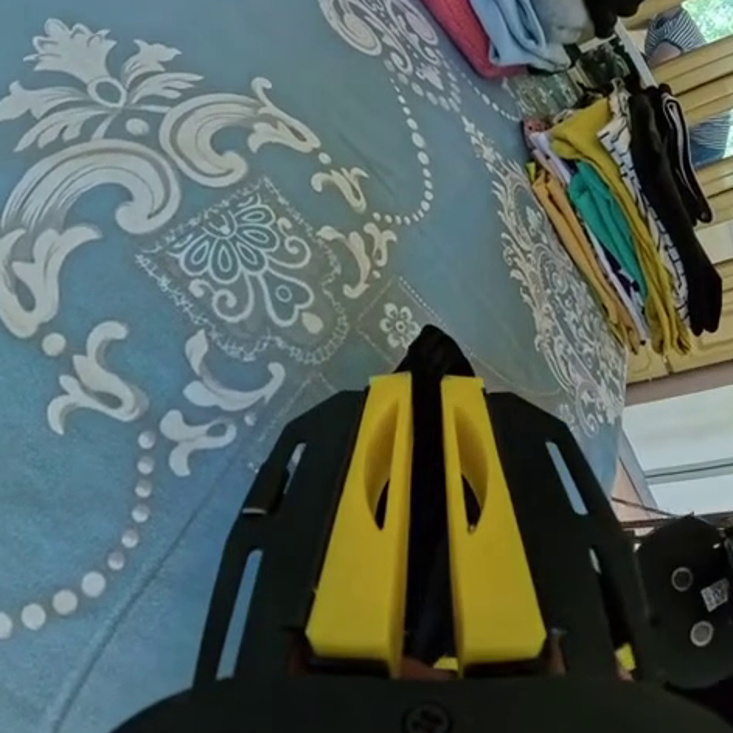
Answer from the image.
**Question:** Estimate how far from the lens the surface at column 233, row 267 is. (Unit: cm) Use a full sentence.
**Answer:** The estimated depth of the surface at column 233, row 267 from the camera is 26.1 centimetres.

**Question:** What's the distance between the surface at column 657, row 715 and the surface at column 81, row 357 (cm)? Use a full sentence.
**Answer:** The surface at column 657, row 715 and the surface at column 81, row 357 are 23.9 centimetres apart.

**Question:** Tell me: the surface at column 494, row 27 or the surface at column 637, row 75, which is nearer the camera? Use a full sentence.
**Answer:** In the comparison between the surface at column 494, row 27 and the surface at column 637, row 75, the closer to the camera is the surface at column 494, row 27.

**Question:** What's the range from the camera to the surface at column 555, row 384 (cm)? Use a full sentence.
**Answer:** The range from the camera to the surface at column 555, row 384 is 51.0 centimetres.

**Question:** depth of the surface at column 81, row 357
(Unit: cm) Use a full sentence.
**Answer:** Looking through the camera, the surface at column 81, row 357 is about 19.1 centimetres away.

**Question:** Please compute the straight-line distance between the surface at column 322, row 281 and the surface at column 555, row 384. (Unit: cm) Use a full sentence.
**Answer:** The real-world distance between the surface at column 322, row 281 and the surface at column 555, row 384 is approximately 34.3 centimetres.

